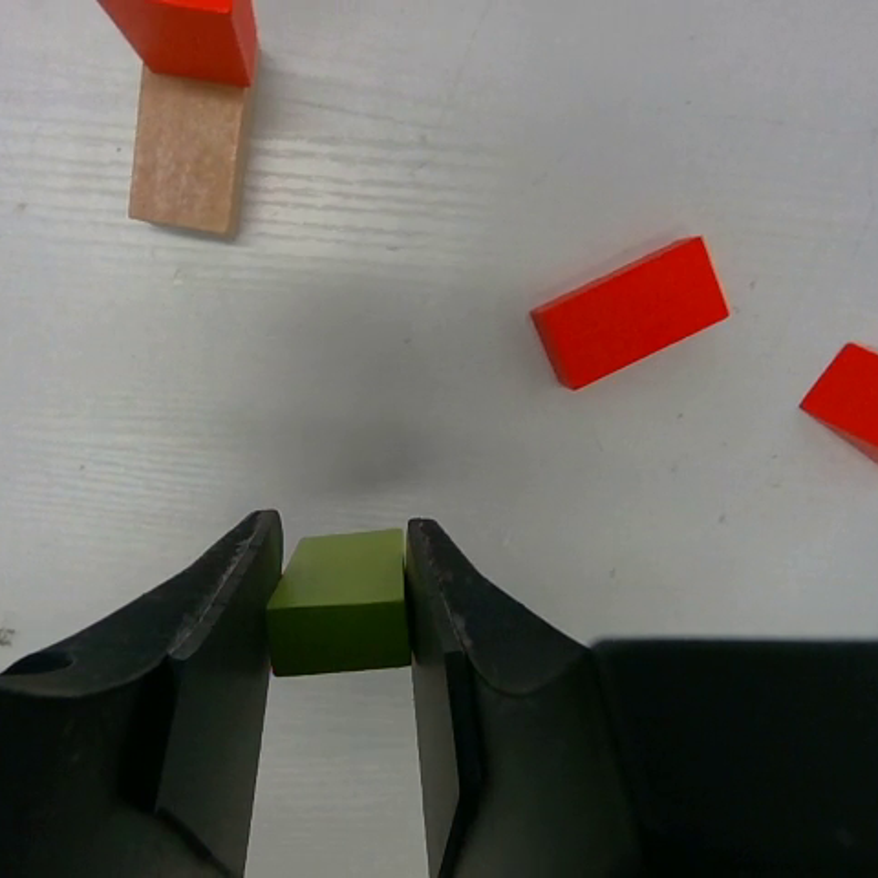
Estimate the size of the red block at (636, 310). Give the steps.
Physical size ≈ 5.1 cm
Endpoints: (548, 352), (713, 275)
Apparent size = √((713 - 548)² + (352 - 275)²) = 182 px
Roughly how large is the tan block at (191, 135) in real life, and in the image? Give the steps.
Physical size ≈ 3.4 cm
Endpoints: (181, 226), (198, 81)
Apparent size = √((198 - 181)² + (226 - 81)²) = 146 px
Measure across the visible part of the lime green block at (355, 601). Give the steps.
Physical size ≈ 2.3 cm
Endpoints: (268, 608), (403, 598)
Apparent size = √((403 - 268)² + (608 - 598)²) = 135 px
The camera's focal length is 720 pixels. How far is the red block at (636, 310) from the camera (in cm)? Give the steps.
Depth = focal length · physical size / apparent size = 720 · 5.1 / 182 = 20.2 cm
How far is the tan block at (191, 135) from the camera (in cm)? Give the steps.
Depth = focal length · physical size / apparent size = 720 · 3.4 / 146 = 16.8 cm
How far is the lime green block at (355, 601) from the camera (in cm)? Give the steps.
Depth = focal length · physical size / apparent size = 720 · 2.3 / 135 = 12.3 cm
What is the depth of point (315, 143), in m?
0.20
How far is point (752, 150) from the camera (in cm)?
20.4
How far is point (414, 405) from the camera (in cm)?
21.4
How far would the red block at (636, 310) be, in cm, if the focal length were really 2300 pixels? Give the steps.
Depth = focal length · physical size / apparent size = 2300 · 5.1 / 182 = 64.5 cm
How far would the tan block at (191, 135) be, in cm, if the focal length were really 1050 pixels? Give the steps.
Depth = focal length · physical size / apparent size = 1050 · 3.4 / 146 = 24.5 cm
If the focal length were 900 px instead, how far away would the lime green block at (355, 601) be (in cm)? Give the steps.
Depth = focal length · physical size / apparent size = 900 · 2.3 / 135 = 15.3 cm
